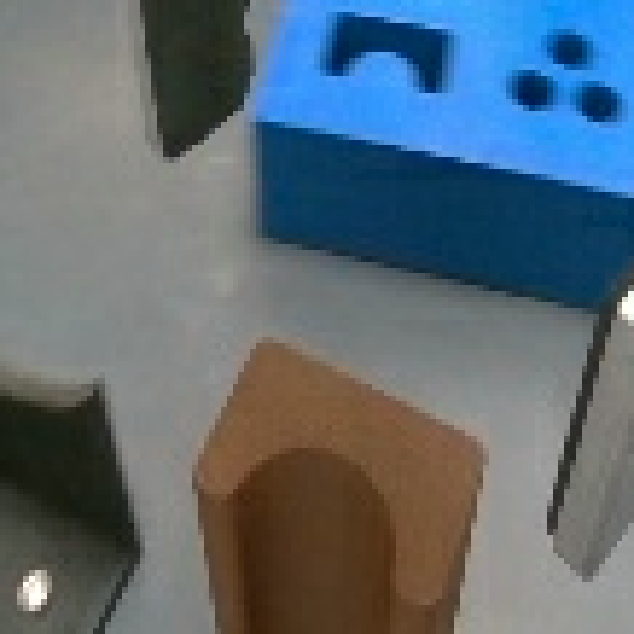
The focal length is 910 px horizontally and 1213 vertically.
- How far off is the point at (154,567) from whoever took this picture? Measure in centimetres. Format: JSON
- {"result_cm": 32.2}
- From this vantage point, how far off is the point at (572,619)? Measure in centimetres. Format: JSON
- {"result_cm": 31.0}
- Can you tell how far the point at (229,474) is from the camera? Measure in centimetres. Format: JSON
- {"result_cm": 16.2}
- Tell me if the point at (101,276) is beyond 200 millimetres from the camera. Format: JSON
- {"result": true}
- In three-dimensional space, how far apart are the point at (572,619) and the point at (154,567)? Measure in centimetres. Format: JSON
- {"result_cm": 14.9}
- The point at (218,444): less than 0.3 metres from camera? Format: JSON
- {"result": true}
